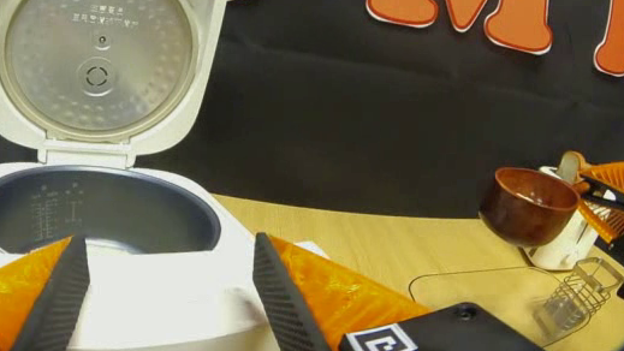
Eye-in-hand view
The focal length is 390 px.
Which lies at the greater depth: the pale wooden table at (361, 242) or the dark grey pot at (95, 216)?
the pale wooden table

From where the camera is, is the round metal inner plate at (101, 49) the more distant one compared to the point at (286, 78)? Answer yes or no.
no

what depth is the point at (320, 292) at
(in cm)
about 12.3 cm

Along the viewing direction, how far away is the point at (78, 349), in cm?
about 11.6 cm

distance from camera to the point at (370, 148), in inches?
about 26.7 in

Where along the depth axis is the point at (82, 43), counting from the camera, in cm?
about 29.0 cm

